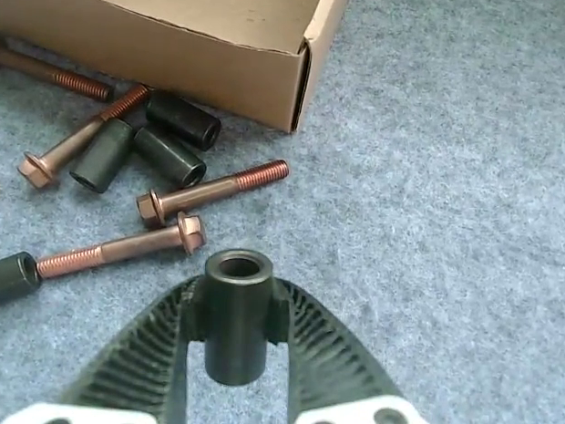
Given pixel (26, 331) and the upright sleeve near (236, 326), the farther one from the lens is pixel (26, 331).
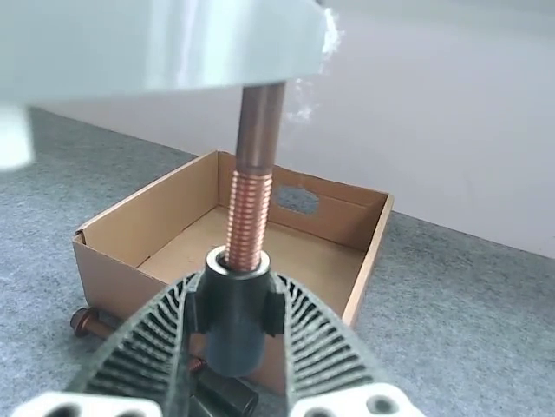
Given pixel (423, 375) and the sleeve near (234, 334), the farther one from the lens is pixel (423, 375).
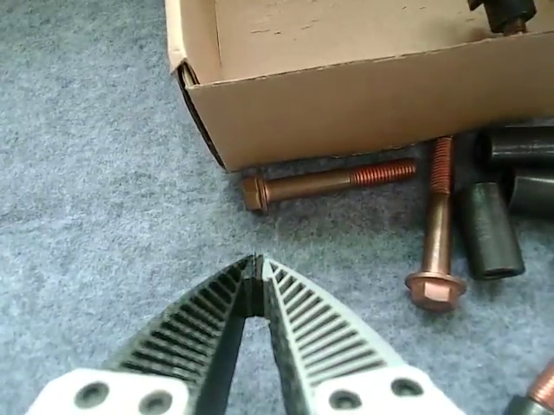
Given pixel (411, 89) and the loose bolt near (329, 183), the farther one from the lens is the loose bolt near (329, 183).
